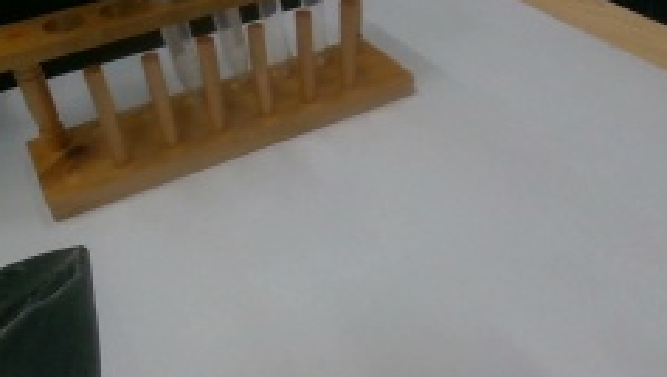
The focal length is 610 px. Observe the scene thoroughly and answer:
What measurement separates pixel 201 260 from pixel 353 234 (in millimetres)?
79

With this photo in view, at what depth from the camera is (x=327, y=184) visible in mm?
352

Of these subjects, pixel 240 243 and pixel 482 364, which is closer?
pixel 482 364

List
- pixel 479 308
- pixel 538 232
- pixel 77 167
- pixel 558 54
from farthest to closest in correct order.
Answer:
pixel 558 54
pixel 77 167
pixel 538 232
pixel 479 308

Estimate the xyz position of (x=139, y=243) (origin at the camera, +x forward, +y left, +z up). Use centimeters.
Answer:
(32.2, 10.3, -2.9)

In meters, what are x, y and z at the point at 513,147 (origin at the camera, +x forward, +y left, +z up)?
(0.370, -0.108, 0.024)

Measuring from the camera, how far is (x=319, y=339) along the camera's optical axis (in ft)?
0.879

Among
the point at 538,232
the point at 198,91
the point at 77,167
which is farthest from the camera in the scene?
the point at 198,91

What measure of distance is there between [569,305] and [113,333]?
8.23 inches

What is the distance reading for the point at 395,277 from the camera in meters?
0.294

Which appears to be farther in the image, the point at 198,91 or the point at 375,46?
the point at 375,46

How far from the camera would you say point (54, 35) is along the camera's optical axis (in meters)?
0.319

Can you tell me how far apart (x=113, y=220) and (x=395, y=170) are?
161mm

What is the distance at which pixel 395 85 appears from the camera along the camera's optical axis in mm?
411

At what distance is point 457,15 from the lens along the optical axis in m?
0.512

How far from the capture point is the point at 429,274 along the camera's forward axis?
0.966 ft

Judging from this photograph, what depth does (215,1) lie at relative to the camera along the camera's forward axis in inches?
13.80

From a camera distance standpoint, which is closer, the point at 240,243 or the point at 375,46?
the point at 240,243

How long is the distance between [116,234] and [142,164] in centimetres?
4.6

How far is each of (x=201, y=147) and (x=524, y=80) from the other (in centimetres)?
22.6

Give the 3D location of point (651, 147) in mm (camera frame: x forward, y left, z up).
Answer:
(365, -188, 24)

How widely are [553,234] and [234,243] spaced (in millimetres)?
164

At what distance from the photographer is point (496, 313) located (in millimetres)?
274
